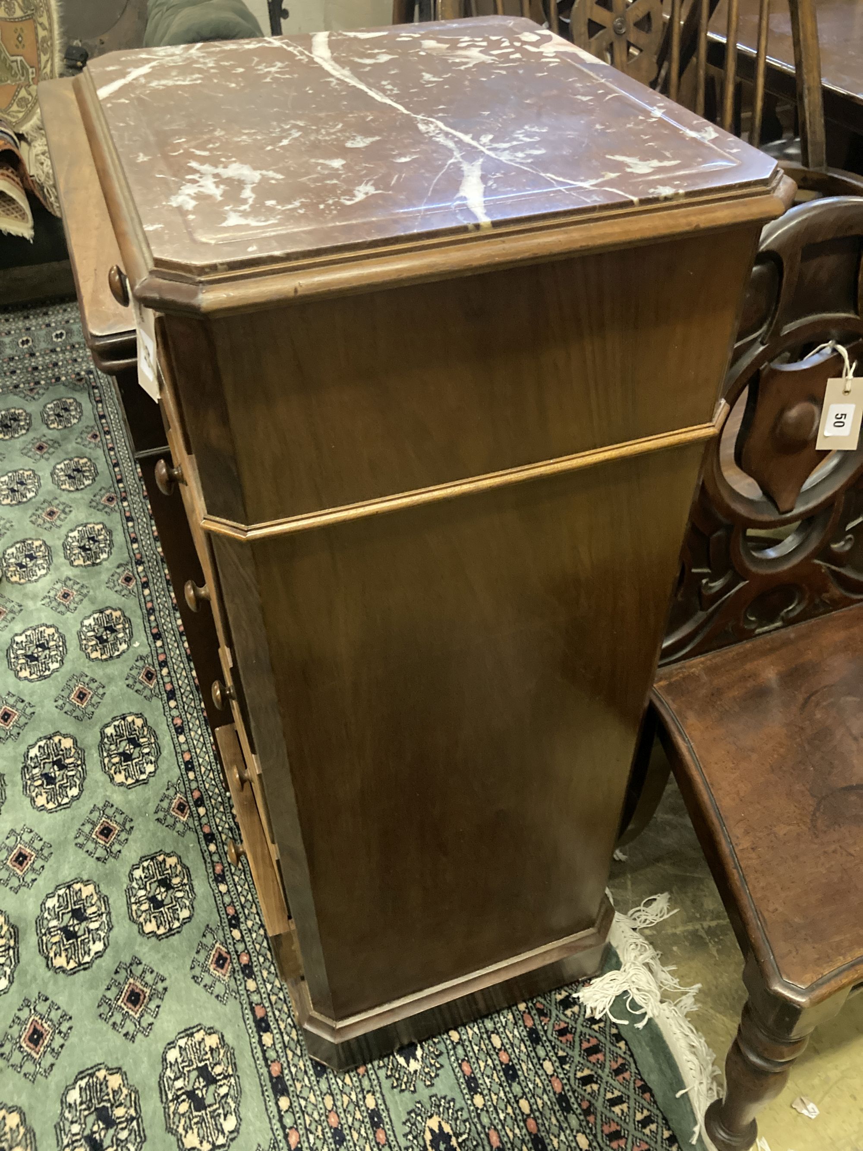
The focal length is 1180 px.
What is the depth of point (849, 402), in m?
1.029
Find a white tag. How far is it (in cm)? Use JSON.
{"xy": [146, 349], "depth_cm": 88.4}
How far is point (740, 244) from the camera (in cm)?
77.3
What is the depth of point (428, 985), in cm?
127.0
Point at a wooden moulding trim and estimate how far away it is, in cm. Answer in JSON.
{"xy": [450, 254], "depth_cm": 70.3}
